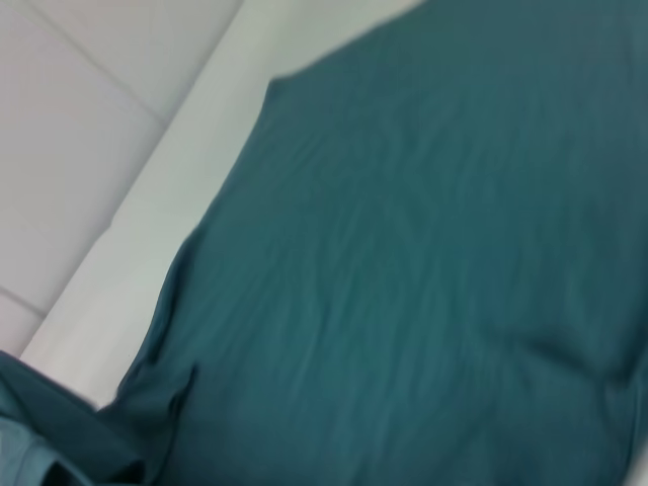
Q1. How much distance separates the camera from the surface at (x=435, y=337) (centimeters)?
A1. about 35.0 cm

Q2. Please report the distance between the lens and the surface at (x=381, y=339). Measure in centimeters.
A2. about 38.0 cm

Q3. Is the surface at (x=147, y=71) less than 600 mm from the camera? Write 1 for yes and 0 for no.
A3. 0

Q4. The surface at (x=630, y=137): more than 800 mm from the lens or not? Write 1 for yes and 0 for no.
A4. 0

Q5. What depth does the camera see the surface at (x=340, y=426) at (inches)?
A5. about 14.3 in

